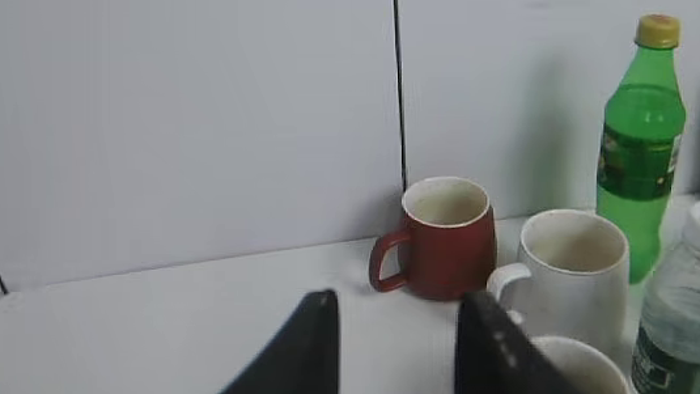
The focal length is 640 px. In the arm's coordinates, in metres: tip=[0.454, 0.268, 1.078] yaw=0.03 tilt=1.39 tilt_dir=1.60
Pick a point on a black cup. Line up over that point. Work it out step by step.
Black cup: pixel (590, 377)
Where the gripper would land: below the image
Offset right in the image ≈ 0.125 m
Offset up in the image ≈ 0.202 m
Image right, in the arm's axes = (cos(yaw), sin(yaw)) = (cos(0.03), sin(0.03)) = (1.000, 0.030)
Image up, in the arm's axes = (-sin(yaw), cos(yaw)) = (-0.030, 1.000)
Move = offset right * image right + offset up * image up = 0.125 * (1.000, 0.030) + 0.202 * (-0.030, 1.000) = (0.119, 0.206) m
Target = tip + move = (0.454, 0.268) + (0.119, 0.206) = (0.573, 0.474) m
Distance to move = sqrt(0.119^2 + 0.206^2) = 0.238 m
Lined up to begin with (within 0.02 m)? 0.238 >= 0.02, so no
